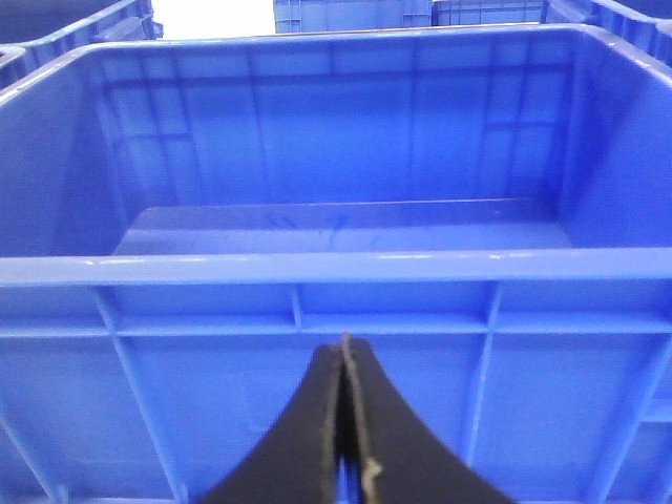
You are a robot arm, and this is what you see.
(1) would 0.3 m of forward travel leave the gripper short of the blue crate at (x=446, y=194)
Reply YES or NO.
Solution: YES.
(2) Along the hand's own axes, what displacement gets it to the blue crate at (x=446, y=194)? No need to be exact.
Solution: Right: 11 cm / down: 6 cm / forward: 39 cm.
